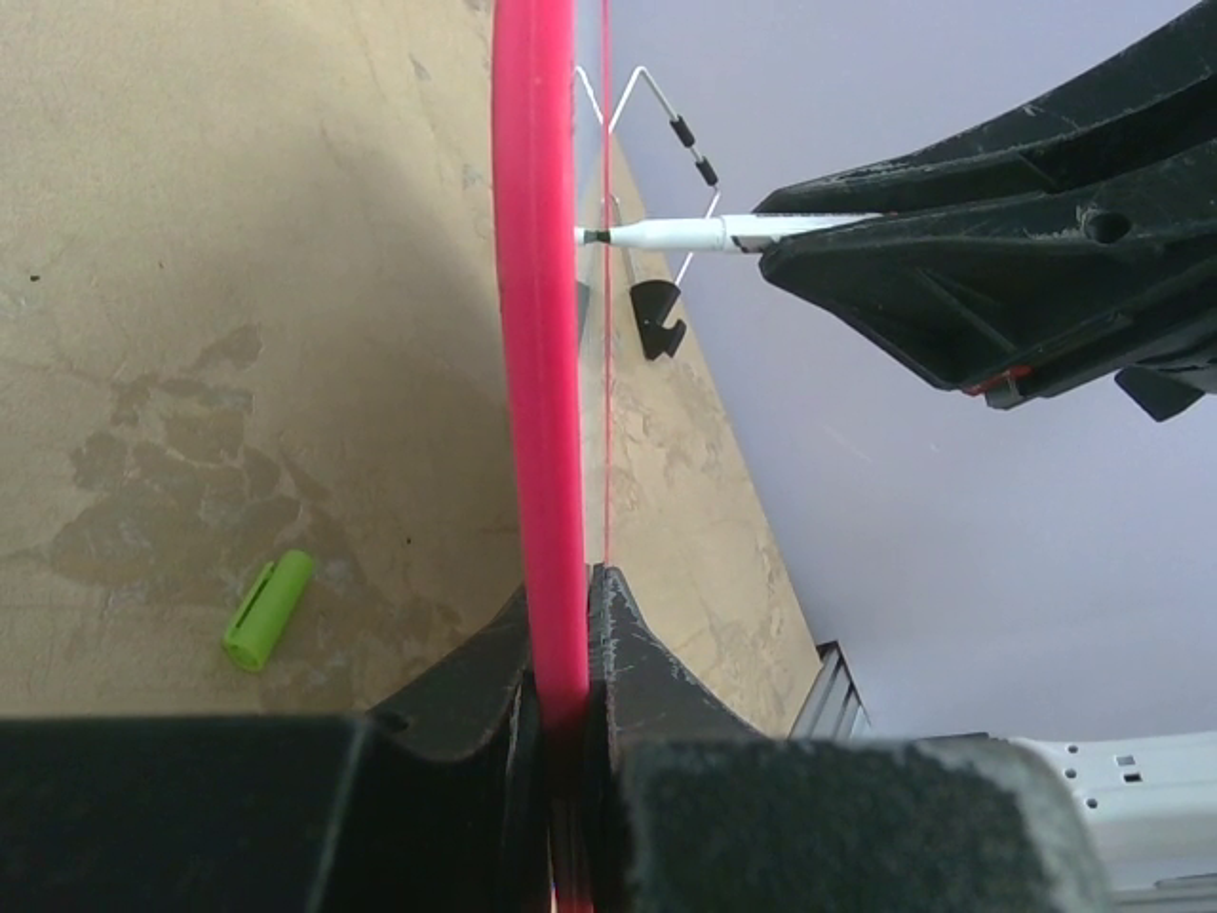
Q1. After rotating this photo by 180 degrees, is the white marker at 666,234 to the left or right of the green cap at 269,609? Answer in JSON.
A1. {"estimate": "left"}

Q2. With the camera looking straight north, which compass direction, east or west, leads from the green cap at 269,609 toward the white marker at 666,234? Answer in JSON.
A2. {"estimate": "east"}

